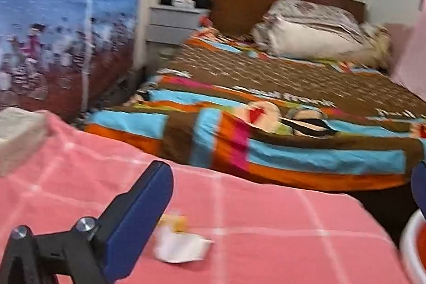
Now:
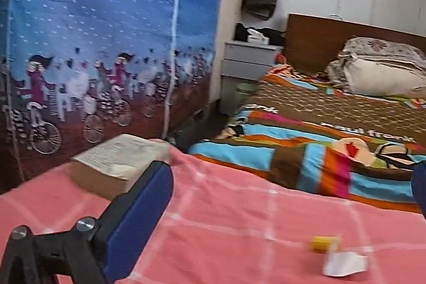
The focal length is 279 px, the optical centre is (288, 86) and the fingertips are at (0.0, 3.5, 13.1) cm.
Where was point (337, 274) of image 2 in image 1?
[174, 259]
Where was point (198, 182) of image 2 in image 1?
[65, 152]
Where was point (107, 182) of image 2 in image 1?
out of view
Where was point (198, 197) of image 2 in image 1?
[62, 167]
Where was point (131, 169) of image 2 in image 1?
[3, 141]
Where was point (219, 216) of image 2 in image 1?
[74, 188]
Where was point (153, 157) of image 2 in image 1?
[25, 128]
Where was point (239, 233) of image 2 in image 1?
[86, 206]
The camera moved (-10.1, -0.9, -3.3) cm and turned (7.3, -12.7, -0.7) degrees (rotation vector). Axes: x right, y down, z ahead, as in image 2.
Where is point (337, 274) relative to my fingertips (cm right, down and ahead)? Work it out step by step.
Same point in image 1: (174, 259)
Lens distortion: too large to triangulate
Depth ≈ 21.0 cm
Right of the camera ≈ 4.5 cm
Down from the camera ≈ 17.2 cm
Offset = (right, down, depth) − fingertips = (4.5, 17.2, 21.0) − (0.0, 3.5, 13.1) = (4.5, 13.7, 7.9) cm
Between the fingers? no
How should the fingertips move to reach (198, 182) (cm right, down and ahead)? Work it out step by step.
Same point in image 1: (65, 152)
Lens distortion: too large to triangulate
Depth ≈ 33.3 cm
Right of the camera ≈ -11.6 cm
Down from the camera ≈ 12.5 cm
Offset = (right, down, depth) − fingertips = (-11.6, 12.5, 33.3) − (0.0, 3.5, 13.1) = (-11.6, 9.0, 20.2) cm
Between the fingers? no
